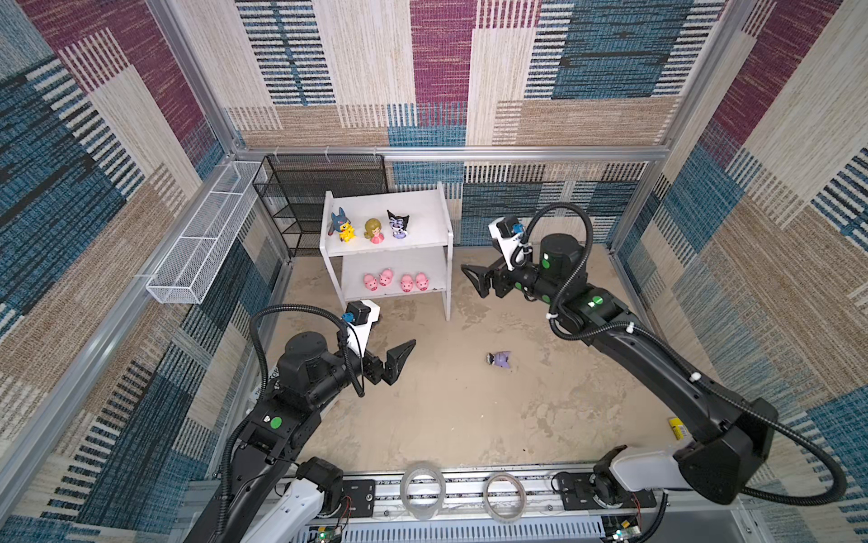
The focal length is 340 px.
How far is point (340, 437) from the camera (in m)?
0.841
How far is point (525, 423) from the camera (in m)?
0.853
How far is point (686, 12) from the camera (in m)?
0.740
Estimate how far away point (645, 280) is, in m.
1.101
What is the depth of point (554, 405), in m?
0.881
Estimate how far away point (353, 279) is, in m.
0.932
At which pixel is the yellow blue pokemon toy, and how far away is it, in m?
(341, 224), 0.749 m
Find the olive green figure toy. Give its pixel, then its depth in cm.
(372, 225), 75.3 cm
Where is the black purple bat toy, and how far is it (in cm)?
(398, 223), 74.9 cm
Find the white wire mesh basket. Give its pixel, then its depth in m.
(185, 273), 0.717 m
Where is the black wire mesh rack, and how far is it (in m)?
(294, 187), 1.064 m
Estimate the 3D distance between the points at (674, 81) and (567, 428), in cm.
89.4
